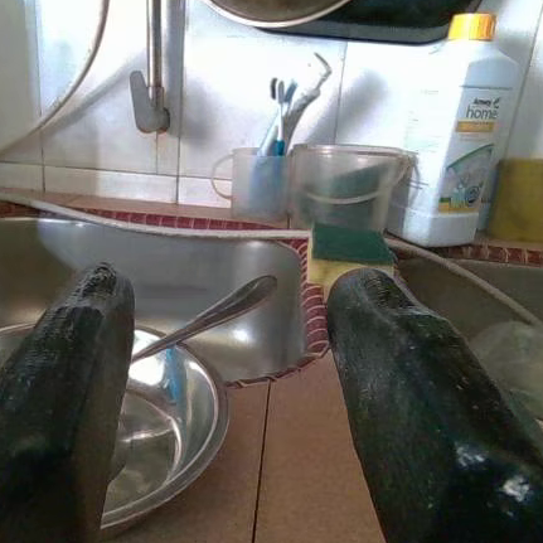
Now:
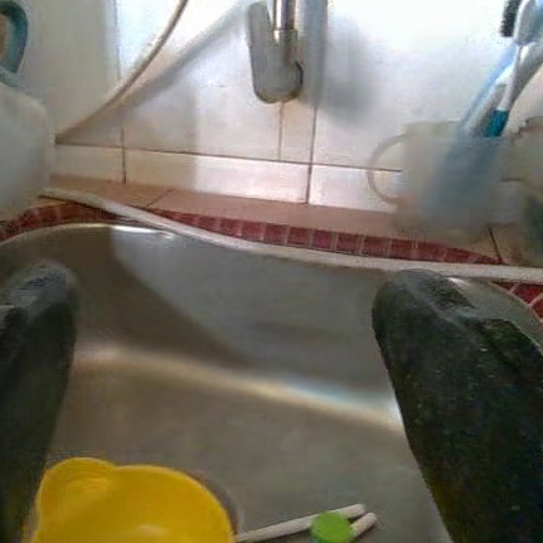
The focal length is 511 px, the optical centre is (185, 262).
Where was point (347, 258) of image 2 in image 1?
[197, 231]
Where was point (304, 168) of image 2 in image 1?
[173, 179]
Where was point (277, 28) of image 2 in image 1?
[150, 86]
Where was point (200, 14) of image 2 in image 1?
[100, 74]
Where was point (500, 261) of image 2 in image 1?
[286, 229]
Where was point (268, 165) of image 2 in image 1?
[149, 177]
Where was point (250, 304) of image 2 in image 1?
[137, 269]
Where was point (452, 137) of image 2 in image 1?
[256, 157]
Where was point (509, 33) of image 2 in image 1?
[274, 97]
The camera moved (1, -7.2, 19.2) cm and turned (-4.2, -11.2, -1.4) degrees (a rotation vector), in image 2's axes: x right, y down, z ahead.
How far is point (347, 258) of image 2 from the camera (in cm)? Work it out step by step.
Match in image 1: (197, 231)
Lens distortion: small
Corrected for the turn = (197, 231) rotated by (4.2, 11.2, 1.4) degrees = (300, 193)
Shift in y = 193 - 258 = -65 px
Pixels from centre = 193 - 262 = -69 px
Depth = (focal length * move down - pixels from centre * move ahead) / shift = (511 * (-7.2) - (-69) * 19.2) / (-65) = (-3679.2 - (-1324.8)) / (-65) = -2354.4 / (-65) = 36.2 cm
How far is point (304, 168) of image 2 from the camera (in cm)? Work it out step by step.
Match in image 1: (173, 179)
Lens distortion: small
Corrected for the turn = (173, 179) rotated by (4.2, 11.2, 1.4) degrees = (277, 139)
Shift in y = 139 - 168 = -29 px
Pixels from centre = 139 - 262 = -123 px
Depth = (focal length * move down - pixels from centre * move ahead) / shift = (511 * (-7.2) - (-123) * 19.2) / (-29) = (-3679.2 - (-2361.6)) / (-29) = -1317.6 / (-29) = 45.4 cm
